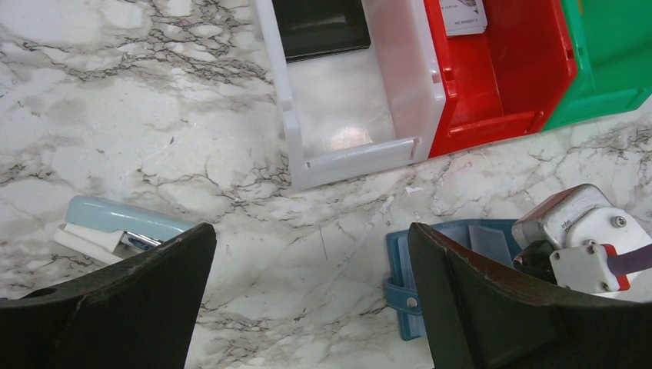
Could you work out the 3D offset from the gripper's fingertips to the light blue stapler? Three numbers please, in centimetres, along the camera axes: x right, y down, z forward.
Answer:
-15.3, 1.2, 9.4
What are the camera-frame x, y, z coordinates of the white VIP card, in centimetres? The axes are x right, y down, z forward.
Answer:
13.4, -16.6, 32.0
